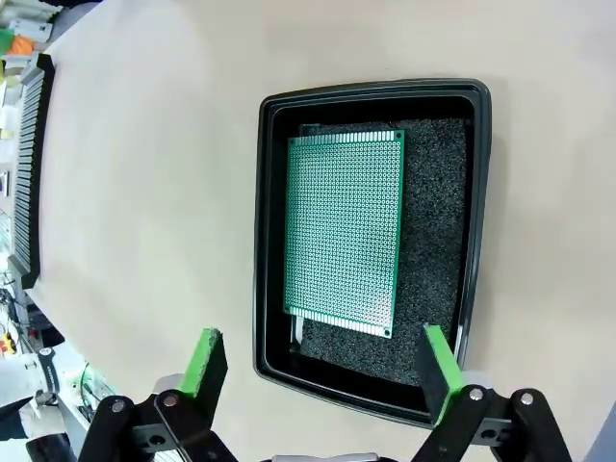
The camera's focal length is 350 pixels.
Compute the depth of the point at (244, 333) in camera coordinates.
27.2 cm

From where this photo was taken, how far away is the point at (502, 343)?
17.3 cm

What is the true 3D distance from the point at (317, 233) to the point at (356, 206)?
3.2 cm

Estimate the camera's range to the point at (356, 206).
20.6 cm

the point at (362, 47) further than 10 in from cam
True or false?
false

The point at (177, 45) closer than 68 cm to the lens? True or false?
true

